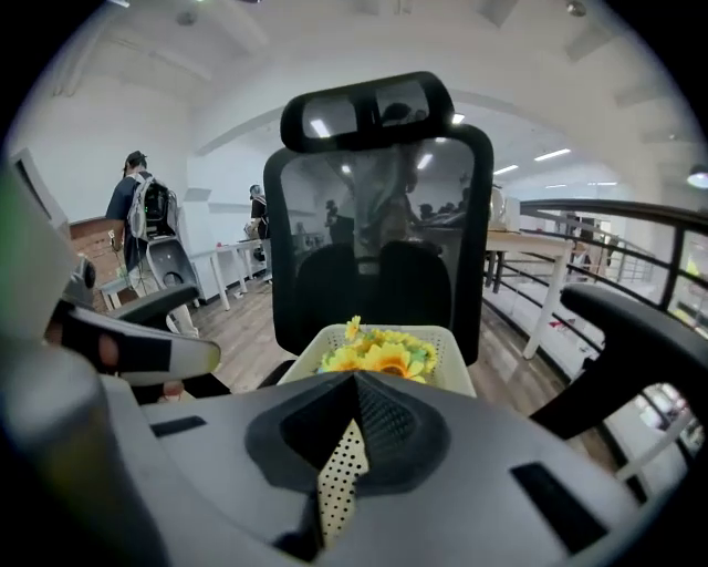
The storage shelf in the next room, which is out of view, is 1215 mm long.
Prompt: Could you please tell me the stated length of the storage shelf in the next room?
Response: 1215 mm

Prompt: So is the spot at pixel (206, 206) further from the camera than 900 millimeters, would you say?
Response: yes

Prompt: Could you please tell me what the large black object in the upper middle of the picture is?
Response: It is an office chair with a mesh back and a headrest.

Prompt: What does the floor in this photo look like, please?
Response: Wood-look planks

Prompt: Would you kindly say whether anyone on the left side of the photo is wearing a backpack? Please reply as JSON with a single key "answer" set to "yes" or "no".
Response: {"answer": "yes"}

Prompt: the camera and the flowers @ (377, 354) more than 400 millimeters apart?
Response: no

